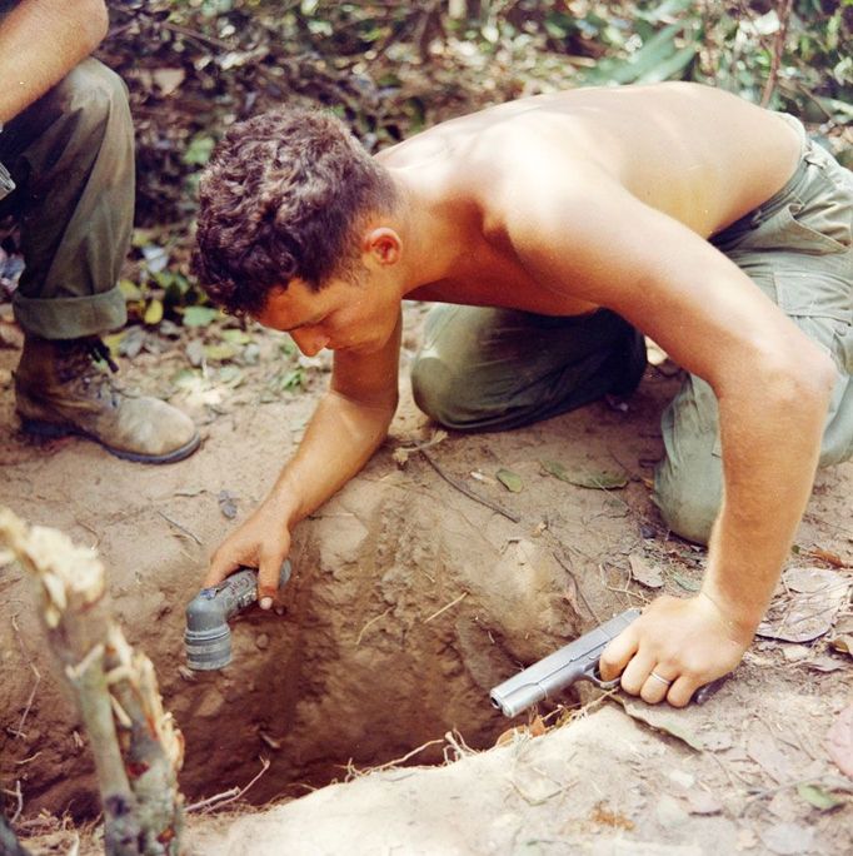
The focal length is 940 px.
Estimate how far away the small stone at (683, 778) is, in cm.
180.0
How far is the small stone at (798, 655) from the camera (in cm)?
213.5
